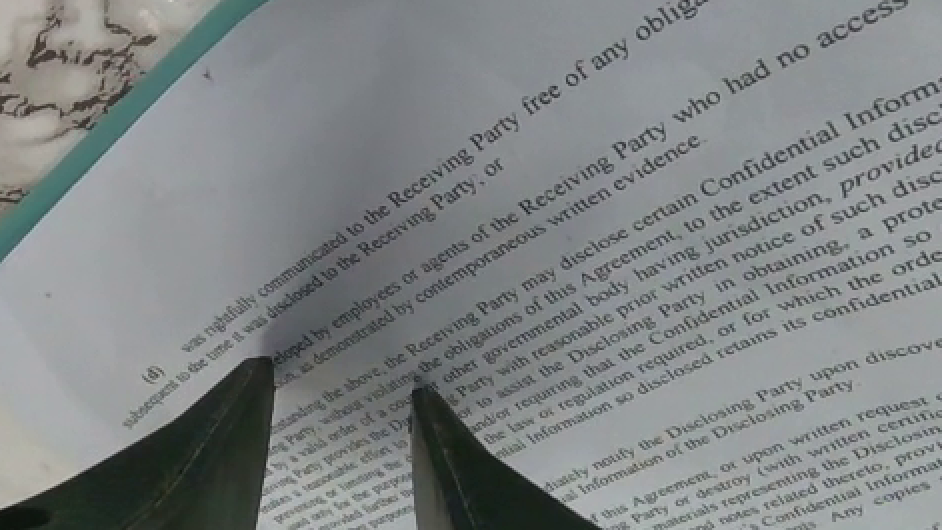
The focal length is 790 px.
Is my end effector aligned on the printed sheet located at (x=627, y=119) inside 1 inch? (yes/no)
No.
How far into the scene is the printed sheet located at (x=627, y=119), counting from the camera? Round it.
Somewhere near 4 inches.
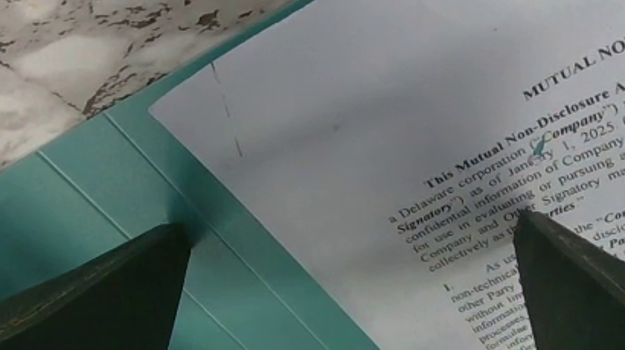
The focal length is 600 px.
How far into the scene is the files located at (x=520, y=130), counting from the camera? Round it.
Somewhere near 5 inches.
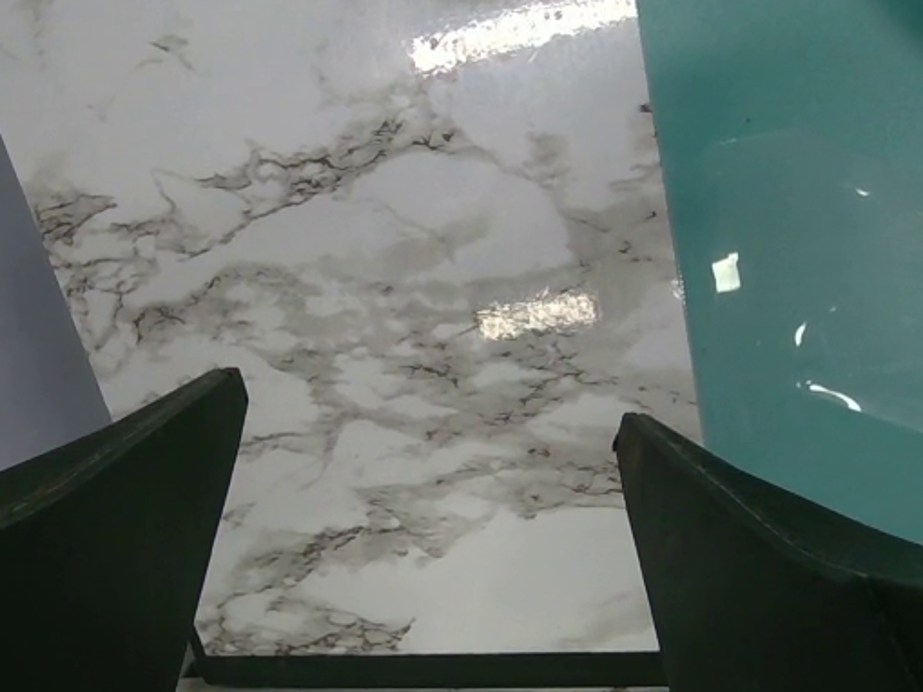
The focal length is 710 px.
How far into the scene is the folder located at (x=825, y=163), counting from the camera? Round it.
Somewhere near 9 inches.
